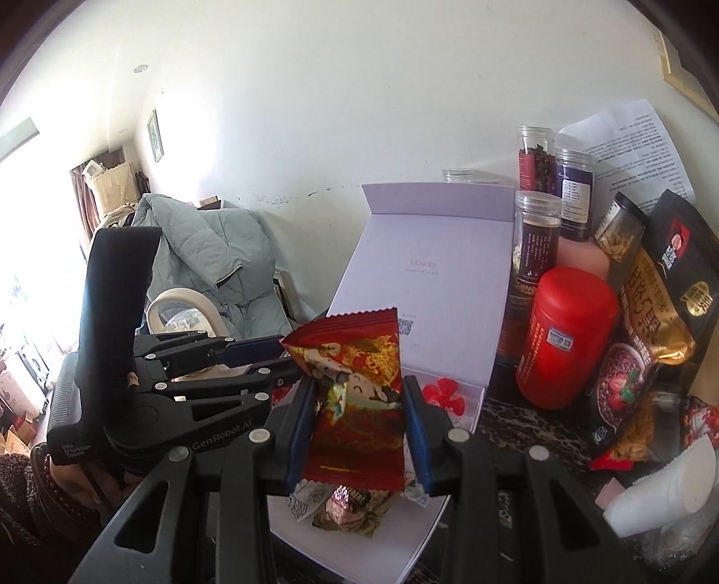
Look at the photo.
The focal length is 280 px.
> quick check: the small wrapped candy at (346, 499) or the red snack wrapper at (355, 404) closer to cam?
red snack wrapper
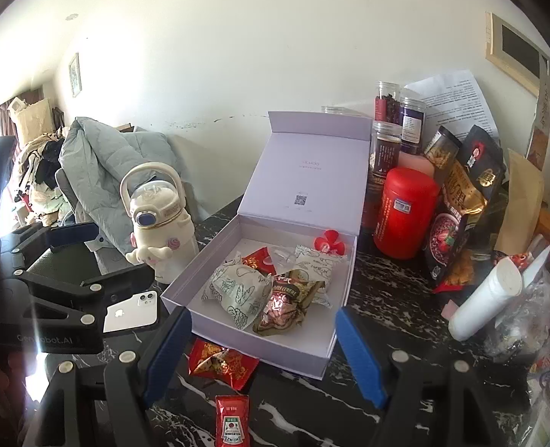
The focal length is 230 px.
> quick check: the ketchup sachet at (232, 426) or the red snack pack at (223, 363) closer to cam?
ketchup sachet
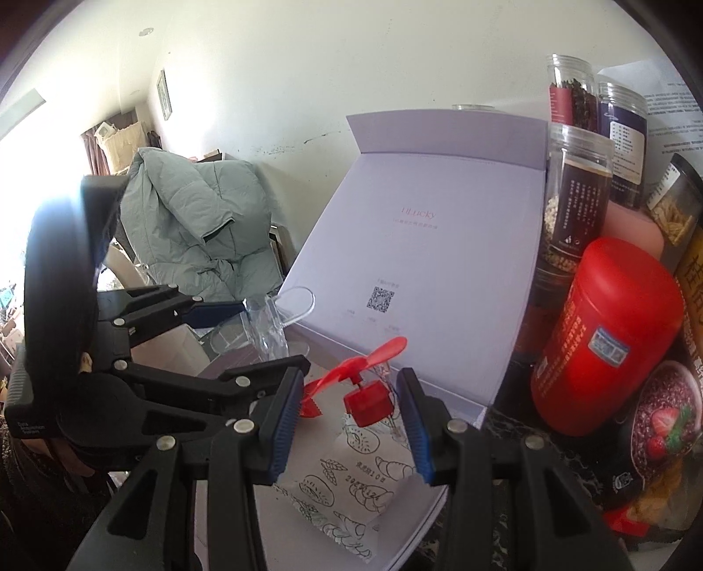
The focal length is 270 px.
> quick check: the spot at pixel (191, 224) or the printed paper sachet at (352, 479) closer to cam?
printed paper sachet at (352, 479)
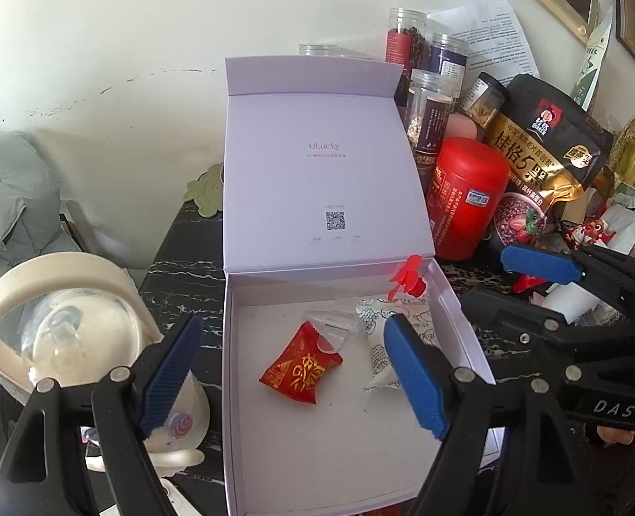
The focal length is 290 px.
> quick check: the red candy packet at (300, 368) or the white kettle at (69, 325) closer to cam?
white kettle
